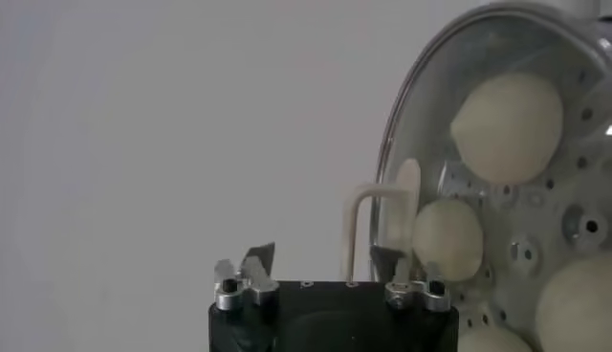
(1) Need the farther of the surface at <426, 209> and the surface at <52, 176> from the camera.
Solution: surface at <52, 176>
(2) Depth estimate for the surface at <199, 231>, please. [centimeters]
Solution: 50.5
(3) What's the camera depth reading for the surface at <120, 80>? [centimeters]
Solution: 44.2
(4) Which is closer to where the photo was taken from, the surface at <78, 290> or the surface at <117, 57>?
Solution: surface at <117, 57>
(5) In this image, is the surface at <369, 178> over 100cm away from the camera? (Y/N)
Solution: N
